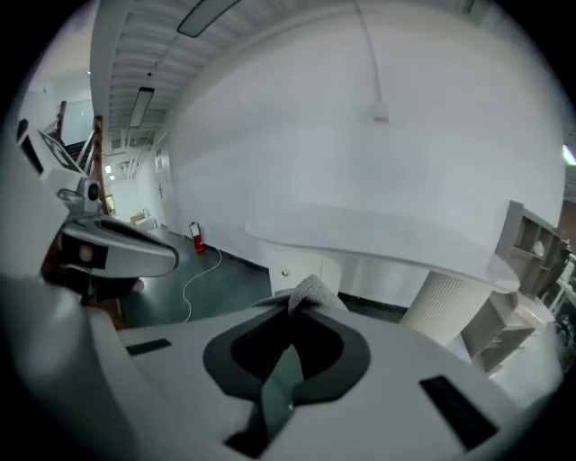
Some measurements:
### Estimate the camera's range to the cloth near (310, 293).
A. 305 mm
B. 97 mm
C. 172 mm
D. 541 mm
B.

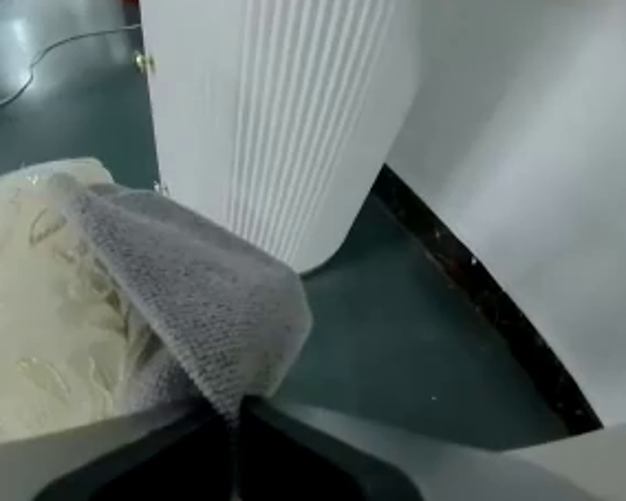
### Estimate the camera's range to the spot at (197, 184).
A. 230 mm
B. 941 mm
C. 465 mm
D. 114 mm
C.

